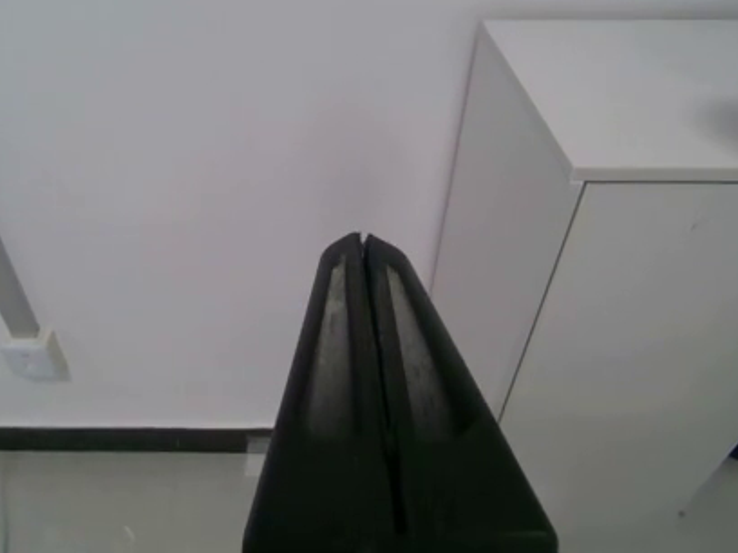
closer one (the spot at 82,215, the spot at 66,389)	spot at 82,215
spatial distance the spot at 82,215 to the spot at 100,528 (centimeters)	51.4
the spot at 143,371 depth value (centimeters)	82.5
